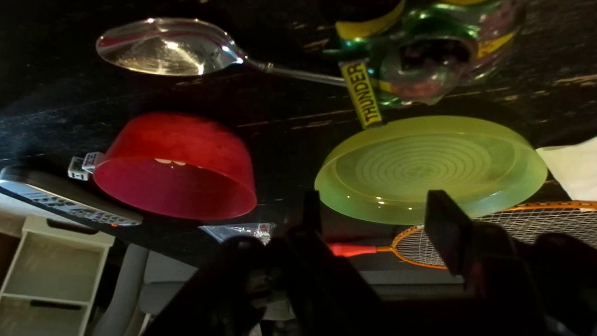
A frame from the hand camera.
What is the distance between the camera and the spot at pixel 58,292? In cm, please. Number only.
273.0
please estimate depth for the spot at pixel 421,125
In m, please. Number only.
0.241
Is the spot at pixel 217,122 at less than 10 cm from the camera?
No.
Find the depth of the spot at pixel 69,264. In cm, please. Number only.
284.1
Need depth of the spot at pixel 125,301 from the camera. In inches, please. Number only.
90.0
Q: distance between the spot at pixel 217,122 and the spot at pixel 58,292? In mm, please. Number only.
3130
